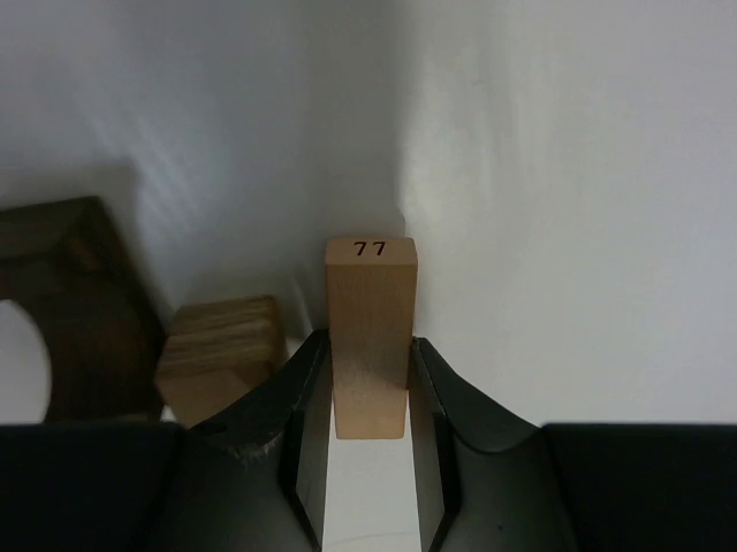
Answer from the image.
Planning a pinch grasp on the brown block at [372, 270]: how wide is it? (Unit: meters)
0.023 m
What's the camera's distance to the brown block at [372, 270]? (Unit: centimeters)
11.6 cm
